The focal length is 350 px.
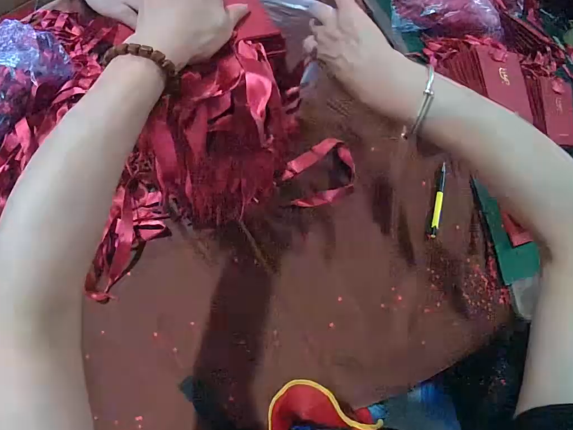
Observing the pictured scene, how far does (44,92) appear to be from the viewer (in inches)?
16.10

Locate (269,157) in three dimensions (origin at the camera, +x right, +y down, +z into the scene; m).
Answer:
(-0.017, -0.060, 0.359)

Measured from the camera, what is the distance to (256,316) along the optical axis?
1.411 feet

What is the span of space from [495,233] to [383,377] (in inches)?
11.42

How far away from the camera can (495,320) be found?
47.4 centimetres

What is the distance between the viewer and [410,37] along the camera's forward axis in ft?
1.96

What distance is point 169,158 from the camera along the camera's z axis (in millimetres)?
267

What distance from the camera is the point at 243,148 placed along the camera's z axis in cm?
33.4

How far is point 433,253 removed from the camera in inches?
19.03

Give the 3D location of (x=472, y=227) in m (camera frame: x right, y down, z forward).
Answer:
(0.305, 0.011, 0.503)

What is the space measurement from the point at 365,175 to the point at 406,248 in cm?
12.1

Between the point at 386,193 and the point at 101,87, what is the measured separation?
41.3 cm

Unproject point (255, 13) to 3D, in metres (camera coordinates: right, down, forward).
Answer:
(-0.024, -0.196, 0.291)

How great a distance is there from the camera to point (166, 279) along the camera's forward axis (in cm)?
76.6

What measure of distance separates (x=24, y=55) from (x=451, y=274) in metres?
0.74

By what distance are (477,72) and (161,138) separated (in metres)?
0.52

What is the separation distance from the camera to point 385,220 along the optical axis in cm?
48.6
